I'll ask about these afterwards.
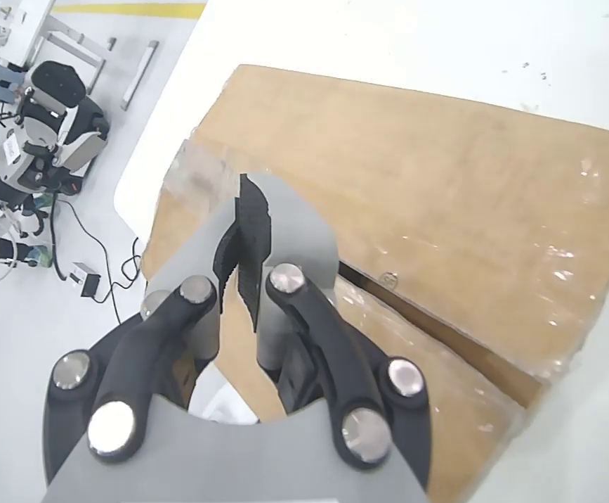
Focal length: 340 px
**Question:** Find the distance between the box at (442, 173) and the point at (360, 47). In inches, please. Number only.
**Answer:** 12.6

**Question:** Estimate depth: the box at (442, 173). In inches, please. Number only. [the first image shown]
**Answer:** 7.7

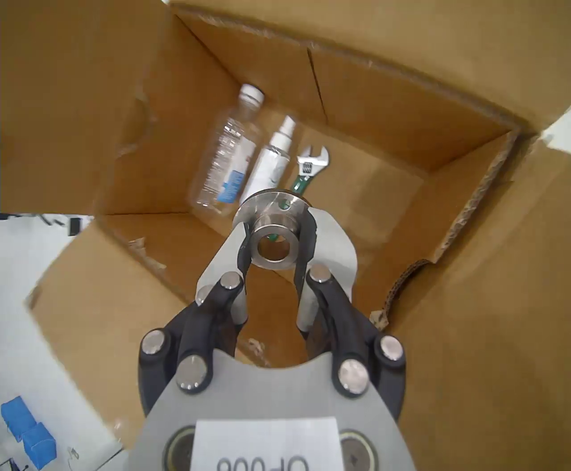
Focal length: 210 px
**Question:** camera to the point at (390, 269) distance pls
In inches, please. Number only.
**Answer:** 8.1

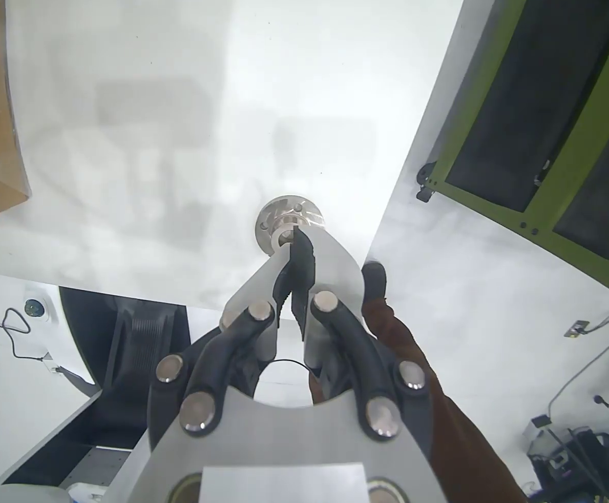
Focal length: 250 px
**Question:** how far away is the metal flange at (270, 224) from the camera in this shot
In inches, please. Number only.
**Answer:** 7.5

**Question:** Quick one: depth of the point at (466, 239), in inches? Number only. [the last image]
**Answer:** 37.1

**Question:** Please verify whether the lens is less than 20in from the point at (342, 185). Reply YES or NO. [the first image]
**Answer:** YES

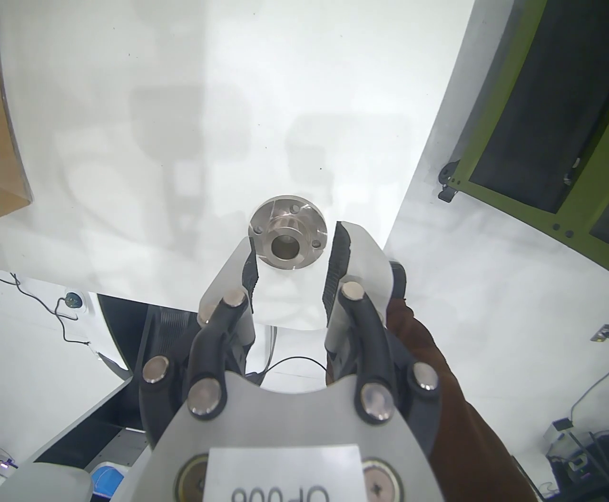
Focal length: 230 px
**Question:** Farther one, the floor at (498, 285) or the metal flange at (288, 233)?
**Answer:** floor

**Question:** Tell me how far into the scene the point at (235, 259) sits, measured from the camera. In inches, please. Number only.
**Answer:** 4.3

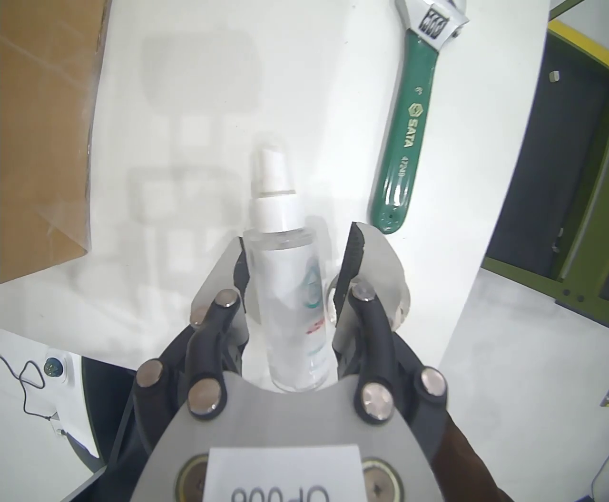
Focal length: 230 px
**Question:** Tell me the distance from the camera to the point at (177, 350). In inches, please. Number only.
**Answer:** 3.0

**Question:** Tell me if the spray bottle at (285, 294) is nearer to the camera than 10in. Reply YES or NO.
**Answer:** YES

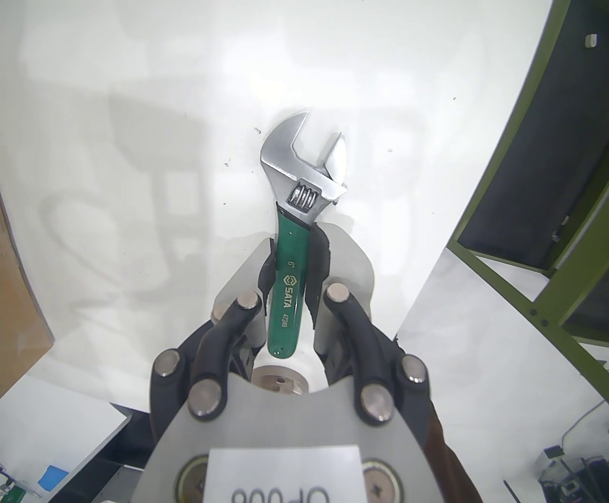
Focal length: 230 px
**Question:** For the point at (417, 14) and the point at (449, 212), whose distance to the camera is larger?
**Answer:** point at (449, 212)

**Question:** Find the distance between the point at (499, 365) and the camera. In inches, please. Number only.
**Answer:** 40.5

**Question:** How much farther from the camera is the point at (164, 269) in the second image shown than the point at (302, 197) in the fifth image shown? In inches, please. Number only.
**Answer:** 2.8

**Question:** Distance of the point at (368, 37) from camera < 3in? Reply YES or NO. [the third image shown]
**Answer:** NO

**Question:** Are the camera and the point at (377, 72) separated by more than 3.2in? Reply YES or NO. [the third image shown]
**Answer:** YES

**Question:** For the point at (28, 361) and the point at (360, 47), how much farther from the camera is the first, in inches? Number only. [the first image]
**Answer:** 60.5

